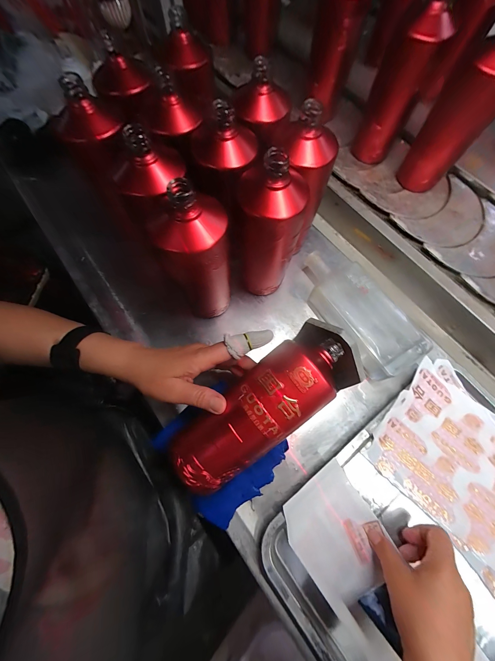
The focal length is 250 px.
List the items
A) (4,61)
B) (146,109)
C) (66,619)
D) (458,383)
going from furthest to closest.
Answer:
(4,61) > (458,383) > (146,109) > (66,619)

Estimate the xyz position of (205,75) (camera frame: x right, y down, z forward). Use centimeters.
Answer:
(-6.7, -40.9, 39.8)

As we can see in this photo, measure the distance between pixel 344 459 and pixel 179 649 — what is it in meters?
1.148

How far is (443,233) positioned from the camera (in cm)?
45.5

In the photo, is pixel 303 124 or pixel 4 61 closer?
pixel 303 124

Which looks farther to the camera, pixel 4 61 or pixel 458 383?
pixel 4 61

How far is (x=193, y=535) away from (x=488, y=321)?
56.7 cm

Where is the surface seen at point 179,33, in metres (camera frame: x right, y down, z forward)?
(-0.098, -0.426, 0.356)

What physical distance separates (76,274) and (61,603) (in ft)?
1.385

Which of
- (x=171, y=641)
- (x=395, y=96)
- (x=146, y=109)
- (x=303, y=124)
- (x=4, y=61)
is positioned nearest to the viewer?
(x=303, y=124)

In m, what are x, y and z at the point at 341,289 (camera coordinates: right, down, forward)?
(0.145, -0.063, 0.383)

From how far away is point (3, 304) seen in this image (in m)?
0.309

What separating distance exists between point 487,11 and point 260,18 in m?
0.480

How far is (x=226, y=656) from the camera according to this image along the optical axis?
2.454ft

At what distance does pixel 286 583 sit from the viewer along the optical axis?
287 millimetres

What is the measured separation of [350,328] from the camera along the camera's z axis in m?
0.368

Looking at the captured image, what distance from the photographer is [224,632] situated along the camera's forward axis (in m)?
0.875

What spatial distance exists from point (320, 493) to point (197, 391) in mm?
210

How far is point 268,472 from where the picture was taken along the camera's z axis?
1.007 ft

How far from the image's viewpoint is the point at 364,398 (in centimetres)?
37.6

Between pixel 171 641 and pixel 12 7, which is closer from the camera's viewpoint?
pixel 12 7

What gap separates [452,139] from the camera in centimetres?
40.5

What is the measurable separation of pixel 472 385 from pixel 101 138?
609mm
